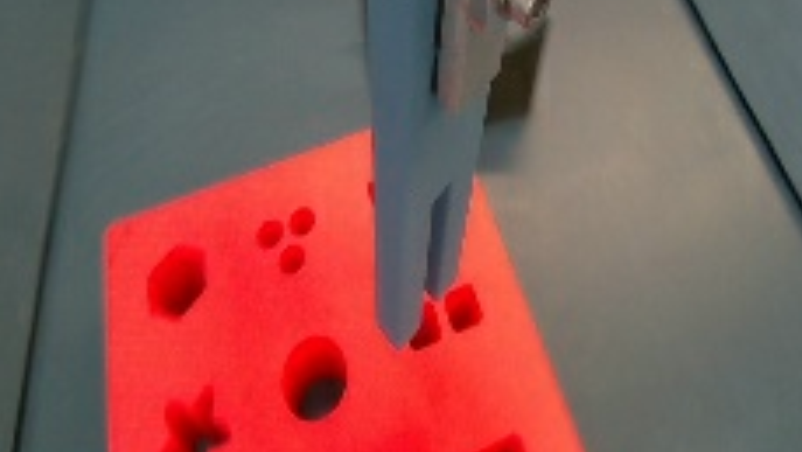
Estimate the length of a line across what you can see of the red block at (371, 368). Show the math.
Actual size ≈ 23.8 cm
Endpoints: (111, 373), (549, 366)
Size in pixels = √((549 − 111)² + (373 − 366)²) = 438 px
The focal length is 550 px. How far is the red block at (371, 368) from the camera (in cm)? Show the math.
Distance from the camera = focal length × actual size ÷ size in pixels = 550 × 23.8 ÷ 438 = 29.9 cm
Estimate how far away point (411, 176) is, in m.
0.15
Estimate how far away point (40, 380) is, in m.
0.34
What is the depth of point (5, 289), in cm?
34.7
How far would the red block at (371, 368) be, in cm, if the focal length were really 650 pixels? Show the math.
Distance from the camera = focal length × actual size ÷ size in pixels = 650 × 23.8 ÷ 438 = 35.3 cm
